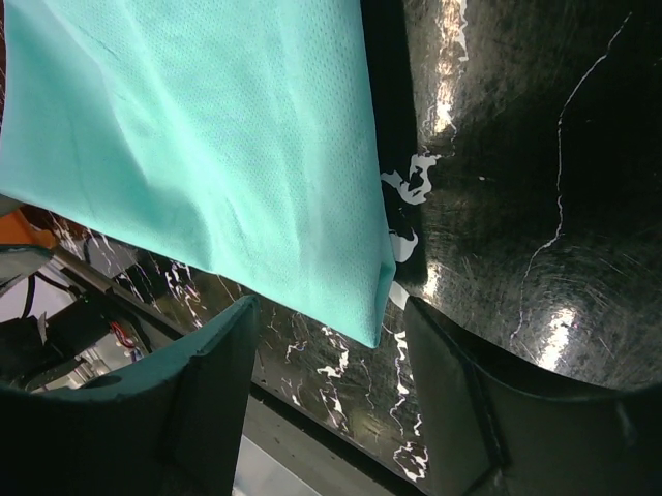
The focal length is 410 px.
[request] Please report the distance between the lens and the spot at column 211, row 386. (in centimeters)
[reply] 9.4 centimeters
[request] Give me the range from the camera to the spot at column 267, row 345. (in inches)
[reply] 12.0 inches
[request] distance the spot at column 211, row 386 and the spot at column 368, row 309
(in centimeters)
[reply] 8.1 centimeters
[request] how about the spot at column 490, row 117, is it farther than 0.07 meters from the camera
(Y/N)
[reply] Y
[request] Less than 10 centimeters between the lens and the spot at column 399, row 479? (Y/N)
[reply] N
